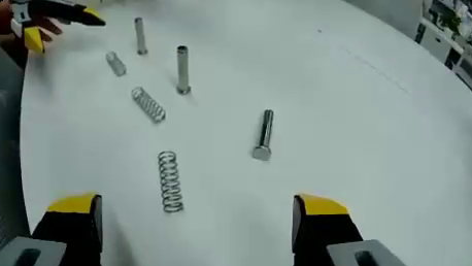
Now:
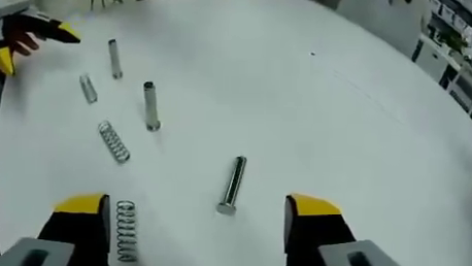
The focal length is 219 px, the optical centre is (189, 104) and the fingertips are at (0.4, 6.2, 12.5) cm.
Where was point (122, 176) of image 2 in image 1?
[159, 133]
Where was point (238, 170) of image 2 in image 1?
[267, 121]
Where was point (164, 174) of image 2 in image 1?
[199, 129]
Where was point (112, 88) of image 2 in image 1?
[139, 63]
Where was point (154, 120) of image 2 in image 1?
[185, 84]
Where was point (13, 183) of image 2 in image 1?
[44, 153]
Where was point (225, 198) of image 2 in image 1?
[259, 143]
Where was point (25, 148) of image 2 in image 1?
[55, 121]
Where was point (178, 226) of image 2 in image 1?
[218, 172]
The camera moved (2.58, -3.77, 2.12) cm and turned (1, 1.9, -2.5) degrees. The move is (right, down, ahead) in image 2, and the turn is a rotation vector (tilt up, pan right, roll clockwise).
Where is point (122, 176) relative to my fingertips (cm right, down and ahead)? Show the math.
Same point in image 1: (159, 133)
Lens distortion: too large to triangulate
Estimated depth: about 19.5 cm
Right of the camera: about -6.5 cm
Down from the camera: about 6.9 cm
Offset = (right, down, depth) - fingertips = (-6.5, 6.9, 19.5) - (0.4, 6.2, 12.5) = (-6.9, 0.7, 7.0) cm
Between the fingers? no
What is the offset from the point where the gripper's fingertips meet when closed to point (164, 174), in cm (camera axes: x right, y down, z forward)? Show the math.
Same point in image 1: (199, 129)
Lens distortion: too large to triangulate
Estimated depth: about 19.9 cm
Right of the camera: about -2.4 cm
Down from the camera: about 6.7 cm
Offset = (right, down, depth) - fingertips = (-2.4, 6.7, 19.9) - (0.4, 6.2, 12.5) = (-2.8, 0.5, 7.4) cm
Between the fingers? no
